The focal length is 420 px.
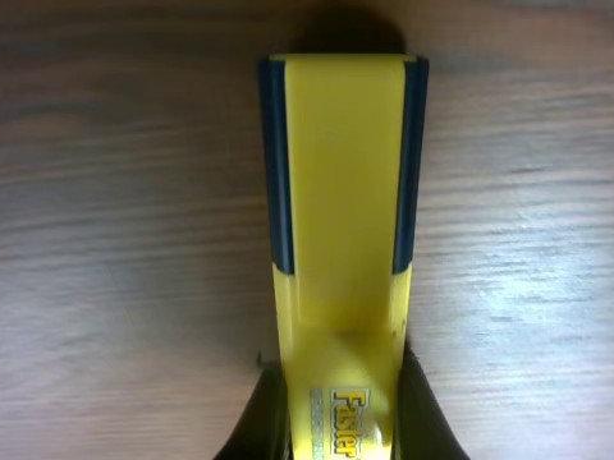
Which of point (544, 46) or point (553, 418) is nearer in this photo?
point (544, 46)

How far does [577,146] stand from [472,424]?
75 millimetres

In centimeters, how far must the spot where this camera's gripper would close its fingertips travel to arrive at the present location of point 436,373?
2.3

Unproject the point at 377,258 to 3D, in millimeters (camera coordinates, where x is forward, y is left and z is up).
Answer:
(64, -11, -5)

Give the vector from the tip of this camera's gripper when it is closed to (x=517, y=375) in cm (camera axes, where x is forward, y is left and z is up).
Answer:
(0.1, -4.2, 0.0)

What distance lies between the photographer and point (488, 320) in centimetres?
8.8

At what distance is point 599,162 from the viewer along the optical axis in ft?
0.230

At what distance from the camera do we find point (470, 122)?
0.069m

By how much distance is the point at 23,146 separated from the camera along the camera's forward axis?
0.079m

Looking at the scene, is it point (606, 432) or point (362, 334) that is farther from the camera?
point (606, 432)

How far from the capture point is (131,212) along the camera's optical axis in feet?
0.275

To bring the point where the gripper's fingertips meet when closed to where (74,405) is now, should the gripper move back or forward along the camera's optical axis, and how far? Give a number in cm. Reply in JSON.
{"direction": "forward", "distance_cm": 1.8}

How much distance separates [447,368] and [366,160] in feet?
0.204

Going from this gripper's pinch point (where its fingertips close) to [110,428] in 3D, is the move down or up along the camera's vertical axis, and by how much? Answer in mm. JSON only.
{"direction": "down", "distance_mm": 19}

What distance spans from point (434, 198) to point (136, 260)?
0.202 ft

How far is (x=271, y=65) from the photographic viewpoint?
57 mm

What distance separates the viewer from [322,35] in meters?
0.065

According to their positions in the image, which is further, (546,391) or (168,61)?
(546,391)

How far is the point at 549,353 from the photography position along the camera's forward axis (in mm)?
91

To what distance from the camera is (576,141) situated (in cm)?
6.9

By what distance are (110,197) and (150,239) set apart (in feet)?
0.035

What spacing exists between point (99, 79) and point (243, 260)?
0.041 meters

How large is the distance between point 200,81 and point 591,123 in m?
0.067

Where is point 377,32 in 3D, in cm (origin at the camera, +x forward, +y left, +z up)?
(6.4, -1.1, 3.1)

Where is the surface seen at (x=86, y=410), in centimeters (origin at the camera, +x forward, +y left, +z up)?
(11.3, 5.7, -4.7)
